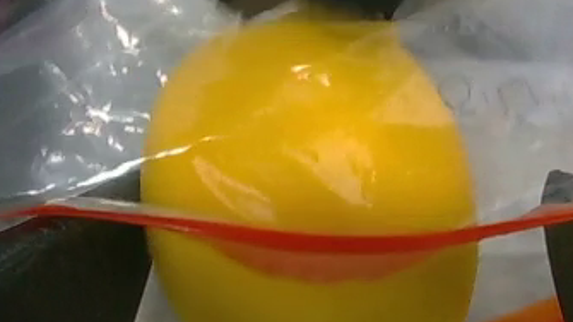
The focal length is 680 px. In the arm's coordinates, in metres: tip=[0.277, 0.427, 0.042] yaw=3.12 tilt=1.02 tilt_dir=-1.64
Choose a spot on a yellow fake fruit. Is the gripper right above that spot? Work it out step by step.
Yellow fake fruit: at (296, 124)
Going straight down, the gripper lands at: (348, 188)
Error right in the image ≈ -0.010 m
Error up in the image ≈ 0.011 m
Image right, in the arm's axes = (cos(yaw), sin(yaw)) = (cos(3.12), sin(3.12)) = (-1.000, 0.022)
Image up, in the arm's axes = (-sin(yaw), cos(yaw)) = (-0.022, -1.000)
Move = error right * image right + error up * image up = -0.010 * (-1.000, 0.022) + 0.011 * (-0.022, -1.000) = (0.010, -0.011) m
Target = tip + move = (0.277, 0.427) + (0.010, -0.011) = (0.287, 0.416) m
Distance to move = sqrt(0.010^2 + (-0.011)^2) = 0.015 m
Lined up (within 0.02 m)? 0.015 < 0.02, so yes
